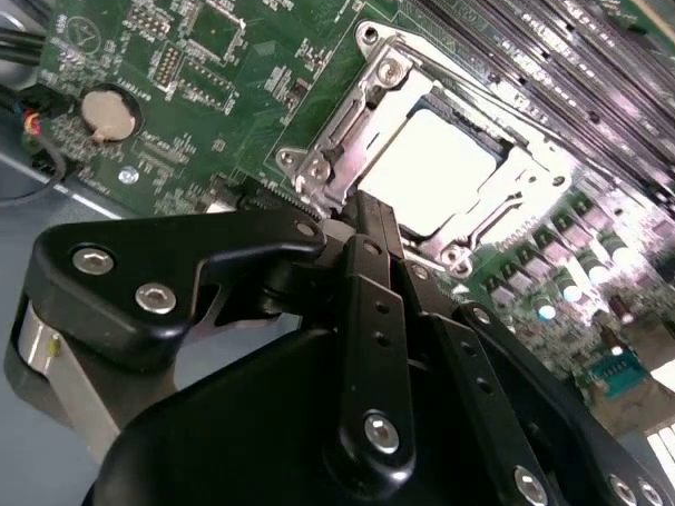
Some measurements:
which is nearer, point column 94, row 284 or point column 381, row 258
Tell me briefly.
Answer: Pretty sure it's point column 94, row 284.
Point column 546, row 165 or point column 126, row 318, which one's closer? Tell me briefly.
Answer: Point column 126, row 318 is nearer the lens.
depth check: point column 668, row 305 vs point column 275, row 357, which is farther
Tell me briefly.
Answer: Point column 668, row 305 sits farther back.
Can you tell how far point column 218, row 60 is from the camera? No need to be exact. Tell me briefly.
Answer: Roughly 16cm from the viewpoint.
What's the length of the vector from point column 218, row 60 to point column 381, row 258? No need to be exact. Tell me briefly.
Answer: Roughly 10cm in a straight line.
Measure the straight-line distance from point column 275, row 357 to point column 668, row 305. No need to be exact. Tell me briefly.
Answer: Straight line: 21cm.
